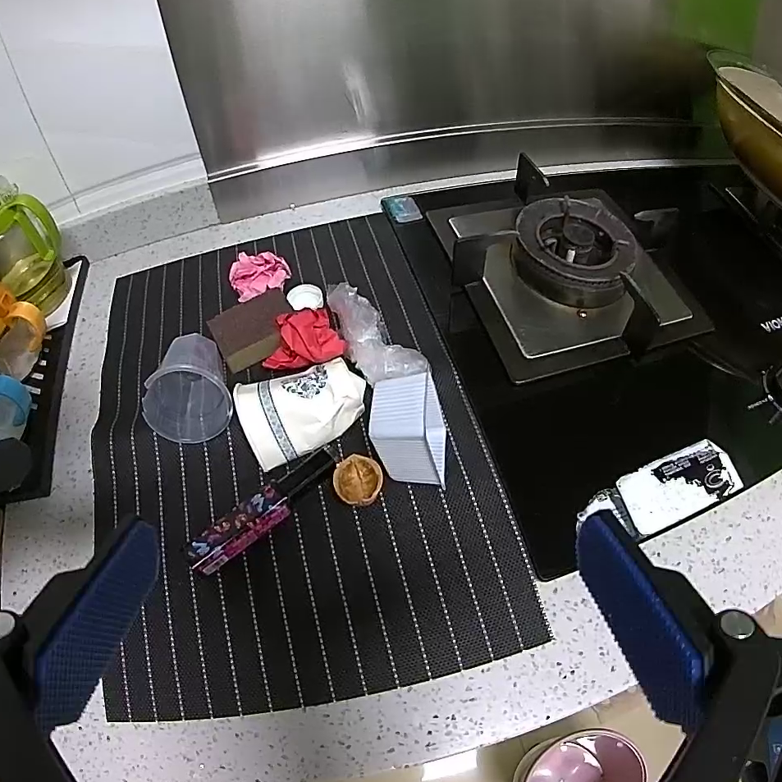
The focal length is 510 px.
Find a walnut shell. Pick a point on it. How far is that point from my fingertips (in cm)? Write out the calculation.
Where the fingertips would meet: at (368, 517), depth ≈ 12.9 cm
Walnut shell: at (358, 480), depth ≈ 33.7 cm
Ahead = object depth - fingertip depth = 33.7 - 12.9 = 20.8 cm
Right of the fingertips ≈ -0.5 cm
Down from the fingertips ≈ 3.3 cm
Distance = sqrt(ahead^2 + right^2 + down^2) = sqrt(20.8^2 + (-0.5)^2 + 3.3^2) = 21.1 cm
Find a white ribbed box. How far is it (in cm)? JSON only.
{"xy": [407, 433], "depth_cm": 29.1}
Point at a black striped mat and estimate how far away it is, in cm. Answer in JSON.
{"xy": [348, 610], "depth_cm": 29.9}
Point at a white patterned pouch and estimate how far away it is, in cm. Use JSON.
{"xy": [294, 413], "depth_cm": 35.3}
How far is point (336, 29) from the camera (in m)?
0.403
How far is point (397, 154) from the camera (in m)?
0.522
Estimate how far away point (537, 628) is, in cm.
28.1
